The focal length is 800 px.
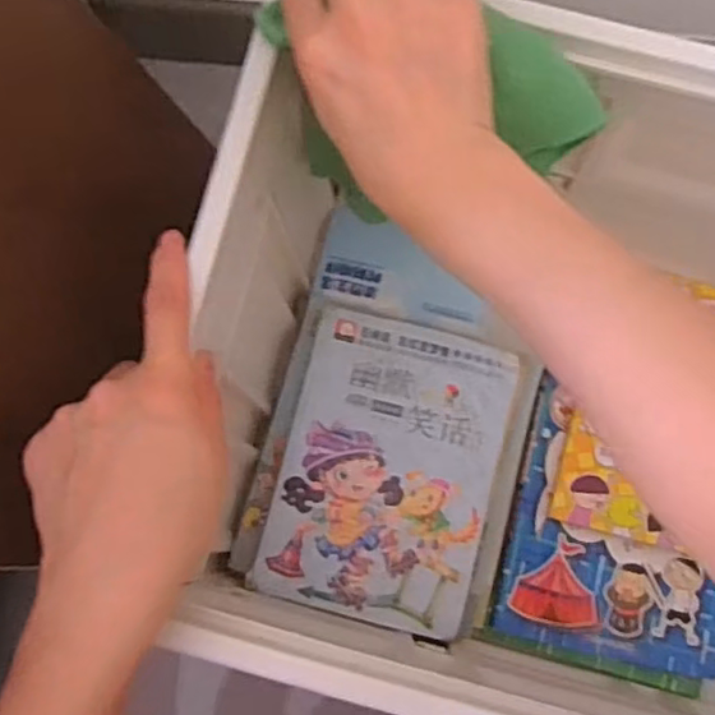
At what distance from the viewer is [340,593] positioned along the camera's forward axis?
536 mm

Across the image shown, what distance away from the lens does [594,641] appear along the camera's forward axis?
0.571 m

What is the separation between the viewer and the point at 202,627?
348mm

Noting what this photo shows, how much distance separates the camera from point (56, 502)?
0.336m

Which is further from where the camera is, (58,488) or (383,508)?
(383,508)

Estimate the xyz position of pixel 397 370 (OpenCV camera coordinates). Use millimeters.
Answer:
(29, 11, 564)

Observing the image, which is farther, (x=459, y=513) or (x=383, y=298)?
(x=383, y=298)

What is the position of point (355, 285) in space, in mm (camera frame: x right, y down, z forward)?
(-1, -52, 609)

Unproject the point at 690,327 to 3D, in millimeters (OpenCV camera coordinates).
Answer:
(119, -10, 283)

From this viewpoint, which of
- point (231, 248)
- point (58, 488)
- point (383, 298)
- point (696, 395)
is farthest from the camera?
point (383, 298)

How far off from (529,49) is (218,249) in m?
0.171

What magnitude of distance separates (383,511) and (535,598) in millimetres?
141

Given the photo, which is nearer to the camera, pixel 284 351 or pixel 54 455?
pixel 54 455

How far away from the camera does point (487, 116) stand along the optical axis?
0.364 m

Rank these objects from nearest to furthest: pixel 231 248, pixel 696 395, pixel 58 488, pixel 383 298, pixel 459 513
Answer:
pixel 696 395 < pixel 58 488 < pixel 231 248 < pixel 459 513 < pixel 383 298

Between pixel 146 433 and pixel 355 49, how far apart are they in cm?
18.3

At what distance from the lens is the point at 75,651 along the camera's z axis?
305 mm

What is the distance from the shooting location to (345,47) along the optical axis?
34.8cm

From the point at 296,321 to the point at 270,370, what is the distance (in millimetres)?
49

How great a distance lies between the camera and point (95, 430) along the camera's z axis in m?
0.343

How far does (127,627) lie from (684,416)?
0.227 metres

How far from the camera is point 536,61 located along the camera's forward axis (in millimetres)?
385

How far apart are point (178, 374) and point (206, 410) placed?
21mm
